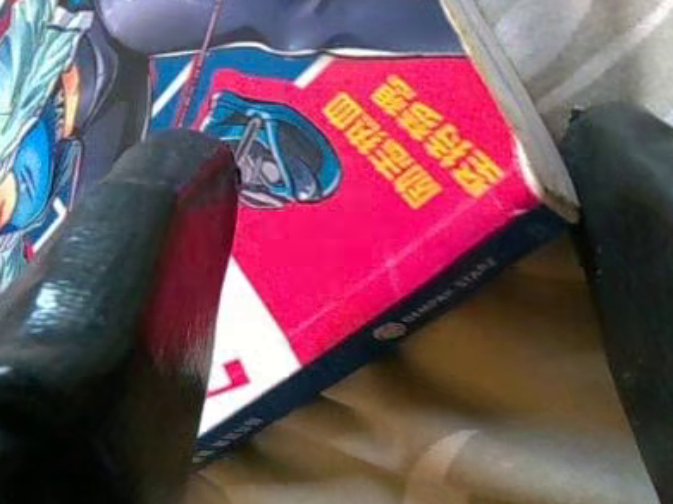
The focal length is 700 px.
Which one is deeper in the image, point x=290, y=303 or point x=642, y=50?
point x=290, y=303
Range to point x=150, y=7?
15.4 cm
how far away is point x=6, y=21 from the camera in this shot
20.6 cm
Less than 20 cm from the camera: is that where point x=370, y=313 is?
yes
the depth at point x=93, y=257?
6.2 cm
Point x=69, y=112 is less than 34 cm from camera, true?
yes
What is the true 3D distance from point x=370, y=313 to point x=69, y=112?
11.2 cm
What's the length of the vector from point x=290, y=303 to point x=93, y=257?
5.7 cm
